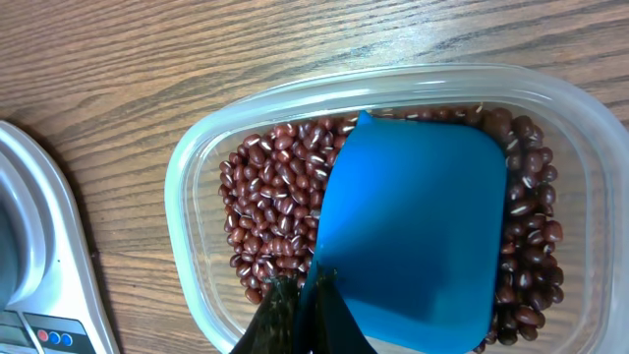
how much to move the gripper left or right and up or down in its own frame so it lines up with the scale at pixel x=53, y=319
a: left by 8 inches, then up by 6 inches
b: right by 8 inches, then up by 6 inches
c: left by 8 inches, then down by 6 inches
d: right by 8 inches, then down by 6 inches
c
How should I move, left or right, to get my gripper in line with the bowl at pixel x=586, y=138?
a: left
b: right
b
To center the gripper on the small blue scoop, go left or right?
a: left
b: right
b
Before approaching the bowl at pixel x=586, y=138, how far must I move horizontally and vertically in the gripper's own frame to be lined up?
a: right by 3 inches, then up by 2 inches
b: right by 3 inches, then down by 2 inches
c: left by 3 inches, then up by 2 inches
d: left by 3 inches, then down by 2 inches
a
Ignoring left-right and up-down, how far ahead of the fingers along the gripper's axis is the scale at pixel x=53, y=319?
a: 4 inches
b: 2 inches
a
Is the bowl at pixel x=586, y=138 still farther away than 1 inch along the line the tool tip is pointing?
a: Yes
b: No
b
